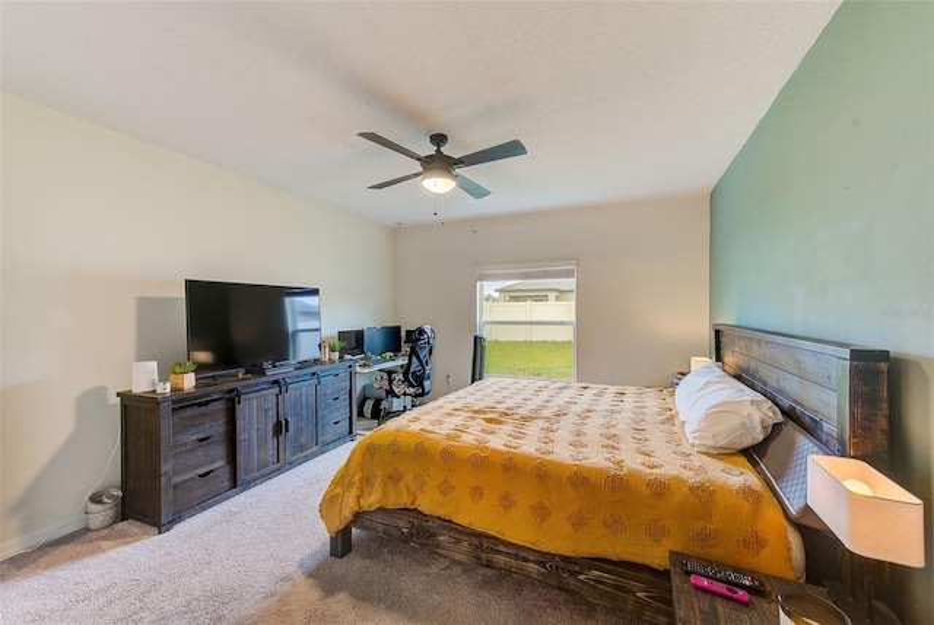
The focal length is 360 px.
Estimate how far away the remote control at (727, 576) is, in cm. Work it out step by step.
Edges: (681, 561), (764, 588)
Real size across the view ≈ 29.3 cm
Size in the image = √((764 - 681)² + (588 - 561)²) = 87 px
Depth = focal length × real size / size in the image = 360 × 29.3 / 87 = 121.2 cm
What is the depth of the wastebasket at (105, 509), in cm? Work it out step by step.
Edges: (102, 489), (102, 529)
Real size across the view ≈ 27.0 cm
Size in the image = 529 - 489 = 40 px
Depth = focal length × real size / size in the image = 360 × 27.0 / 40 = 243.0 cm
